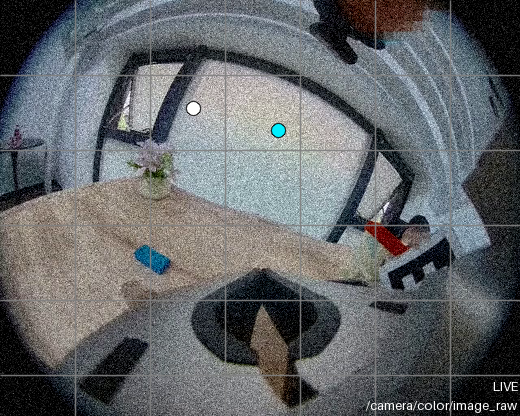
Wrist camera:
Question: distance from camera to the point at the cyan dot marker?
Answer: Depth: 0.791 meters.

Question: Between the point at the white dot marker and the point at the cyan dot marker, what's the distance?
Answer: They're about 0.652 meters apart.

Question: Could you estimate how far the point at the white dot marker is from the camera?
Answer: About 0.702 meters from the camera.

